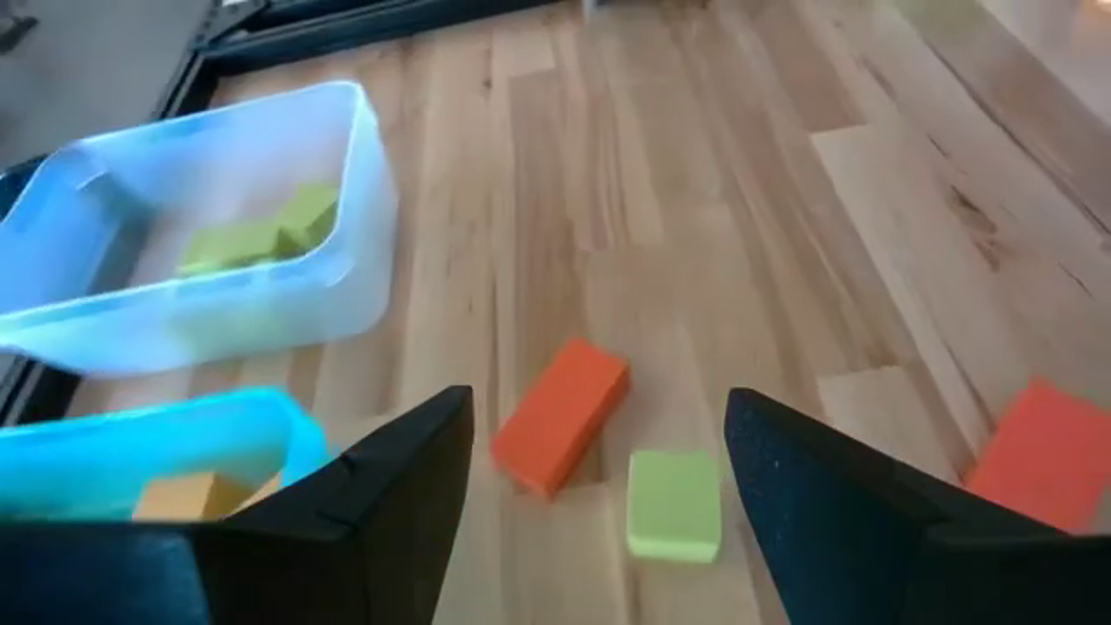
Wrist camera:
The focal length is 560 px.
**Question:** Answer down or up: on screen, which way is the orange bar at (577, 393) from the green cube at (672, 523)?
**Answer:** up

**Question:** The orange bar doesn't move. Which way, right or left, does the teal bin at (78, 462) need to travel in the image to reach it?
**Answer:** right

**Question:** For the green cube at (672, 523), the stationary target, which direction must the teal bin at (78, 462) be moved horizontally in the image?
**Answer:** right

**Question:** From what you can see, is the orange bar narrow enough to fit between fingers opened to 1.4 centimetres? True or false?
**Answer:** false

